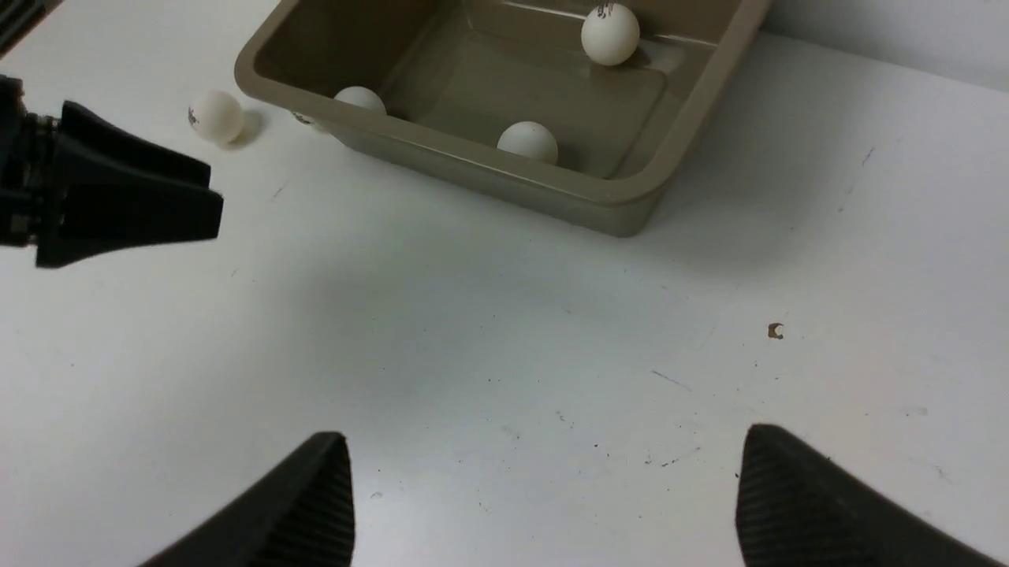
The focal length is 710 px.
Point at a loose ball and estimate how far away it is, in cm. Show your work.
Position in the image: (215, 116)
Endpoints: (200, 134), (235, 99)
Span in pixels = sqrt((235 - 200)**2 + (134 - 99)**2) = 49 px
Real span ~ 3.8 cm
Depth = focal length * real span / span in pixels = 710 * 3.8 / 49 = 55.1 cm
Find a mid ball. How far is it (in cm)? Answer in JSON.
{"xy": [527, 142], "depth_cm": 44.7}
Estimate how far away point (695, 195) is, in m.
0.457
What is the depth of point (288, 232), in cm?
51.9
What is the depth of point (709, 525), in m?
0.359
